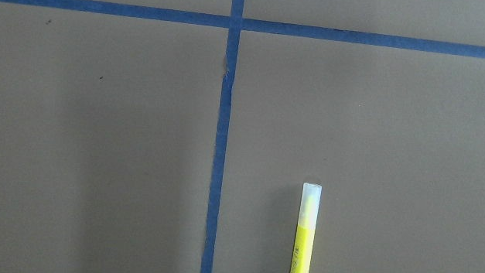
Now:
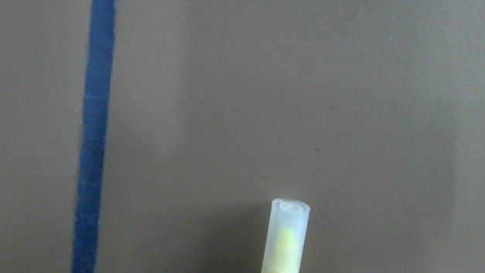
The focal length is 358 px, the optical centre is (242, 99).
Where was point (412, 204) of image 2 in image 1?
[373, 186]
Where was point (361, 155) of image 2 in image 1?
[347, 161]
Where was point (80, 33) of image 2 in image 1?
[216, 104]
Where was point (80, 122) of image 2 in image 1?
[214, 145]
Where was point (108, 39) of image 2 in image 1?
[228, 107]
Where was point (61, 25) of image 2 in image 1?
[207, 101]
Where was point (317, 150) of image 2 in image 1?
[325, 159]
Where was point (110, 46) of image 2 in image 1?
[229, 110]
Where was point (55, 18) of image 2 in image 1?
[205, 97]
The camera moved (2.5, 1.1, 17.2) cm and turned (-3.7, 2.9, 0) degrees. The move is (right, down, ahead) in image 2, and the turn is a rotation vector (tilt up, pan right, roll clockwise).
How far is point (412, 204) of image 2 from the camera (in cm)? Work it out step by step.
In image 1: (373, 186)
Lens distortion: small
With the camera's turn undone = (373, 186) rotated by (3.7, -2.9, 0) degrees = (351, 161)
Shift in x = 351 − 412 = -61 px
Pixels from centre = 351 − 242 = 109 px
Depth = (focal length × move right − pixels from centre × move ahead) / shift = (358 × 2.5 − 109 × 17.2) / (-61) = (895 − 1874.8) / (-61) = -979.8 / (-61) = 16.1 cm
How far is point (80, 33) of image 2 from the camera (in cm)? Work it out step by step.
In image 1: (216, 104)
Lens distortion: small
With the camera's turn undone = (216, 104) rotated by (3.7, -2.9, 0) degrees = (198, 81)
Shift in x = 198 − 80 = 118 px
Pixels from centre = 198 − 242 = -44 px
Depth = (focal length × move right − pixels from centre × move ahead) / shift = (358 × 2.5 − (-44) × 17.2) / 118 = (895 − (-756.8)) / 118 = 1651.8 / 118 = 14.0 cm
